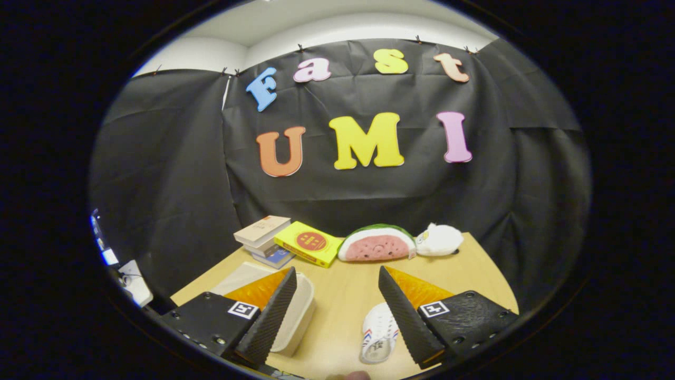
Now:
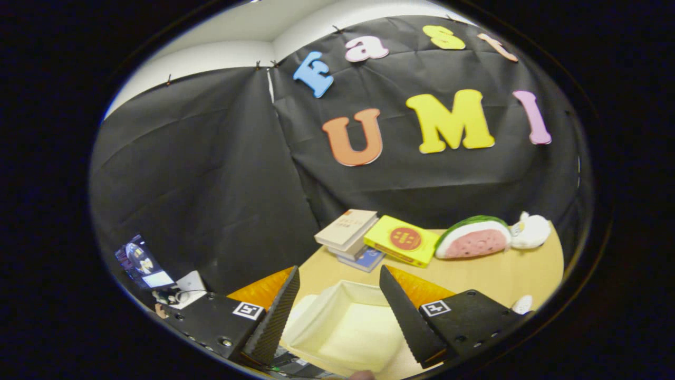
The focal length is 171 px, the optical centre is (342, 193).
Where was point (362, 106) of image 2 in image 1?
[292, 124]
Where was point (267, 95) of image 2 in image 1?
[220, 102]
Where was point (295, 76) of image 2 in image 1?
[248, 88]
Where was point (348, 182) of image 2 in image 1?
[270, 191]
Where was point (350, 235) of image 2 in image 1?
[262, 234]
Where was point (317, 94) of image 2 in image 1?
[260, 108]
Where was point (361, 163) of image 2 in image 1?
[283, 174]
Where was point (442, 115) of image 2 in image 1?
[357, 136]
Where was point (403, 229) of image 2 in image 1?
[310, 233]
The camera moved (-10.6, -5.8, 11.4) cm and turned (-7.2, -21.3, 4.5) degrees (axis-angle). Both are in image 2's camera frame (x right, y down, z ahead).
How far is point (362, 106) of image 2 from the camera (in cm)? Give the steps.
Same point in image 1: (292, 124)
Lens distortion: too large to triangulate
Depth ≈ 80.0 cm
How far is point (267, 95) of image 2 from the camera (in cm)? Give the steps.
Same point in image 1: (220, 102)
Lens distortion: too large to triangulate
Depth ≈ 93.1 cm
